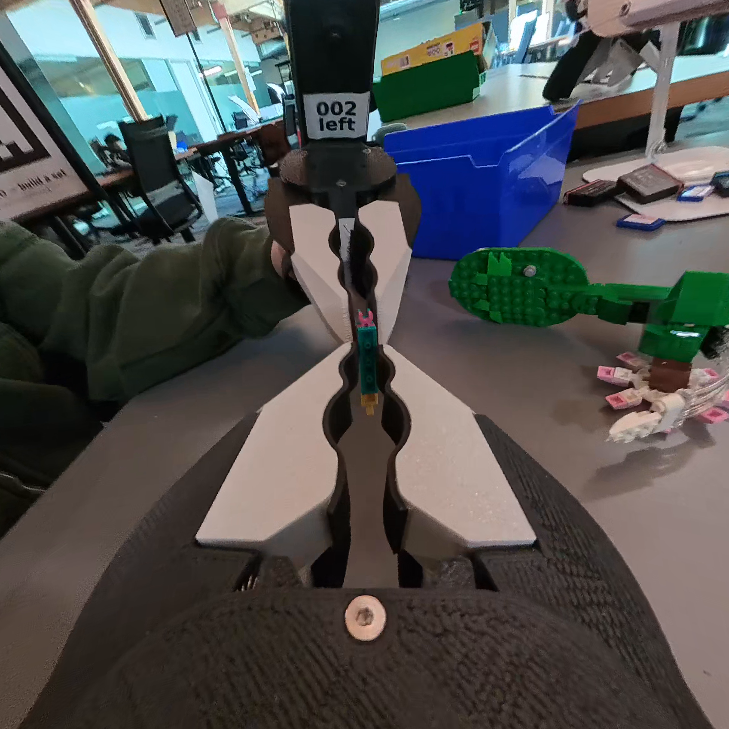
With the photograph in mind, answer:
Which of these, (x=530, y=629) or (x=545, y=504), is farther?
(x=545, y=504)

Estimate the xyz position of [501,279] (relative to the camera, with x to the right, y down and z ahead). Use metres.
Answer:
(0.097, -0.060, 0.248)

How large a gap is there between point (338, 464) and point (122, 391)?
0.33 m

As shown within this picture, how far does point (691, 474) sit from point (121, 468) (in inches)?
13.46

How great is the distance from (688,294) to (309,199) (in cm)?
20.8

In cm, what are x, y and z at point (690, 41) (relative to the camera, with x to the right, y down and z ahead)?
(232.4, -229.8, 253.8)

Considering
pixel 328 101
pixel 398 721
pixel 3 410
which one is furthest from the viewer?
pixel 3 410

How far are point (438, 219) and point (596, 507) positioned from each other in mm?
303

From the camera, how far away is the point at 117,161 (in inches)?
97.71

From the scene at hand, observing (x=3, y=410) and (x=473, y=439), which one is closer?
(x=473, y=439)

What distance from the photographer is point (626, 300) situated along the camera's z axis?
0.21 m

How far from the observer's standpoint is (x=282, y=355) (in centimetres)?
32.1

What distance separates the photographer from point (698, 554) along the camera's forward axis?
0.13m

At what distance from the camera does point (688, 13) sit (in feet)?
1.14

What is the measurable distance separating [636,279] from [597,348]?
0.335 feet

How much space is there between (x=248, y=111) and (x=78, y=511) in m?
6.03

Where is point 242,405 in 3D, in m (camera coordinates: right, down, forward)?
(-0.098, 0.034, 0.276)

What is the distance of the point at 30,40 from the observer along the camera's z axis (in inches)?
197.60

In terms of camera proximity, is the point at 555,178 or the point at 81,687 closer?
the point at 81,687

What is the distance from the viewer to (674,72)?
1.846ft

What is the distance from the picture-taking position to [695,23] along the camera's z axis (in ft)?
7.90

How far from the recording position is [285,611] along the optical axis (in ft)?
0.16

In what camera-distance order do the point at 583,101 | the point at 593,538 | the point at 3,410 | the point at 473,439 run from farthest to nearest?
1. the point at 583,101
2. the point at 3,410
3. the point at 473,439
4. the point at 593,538
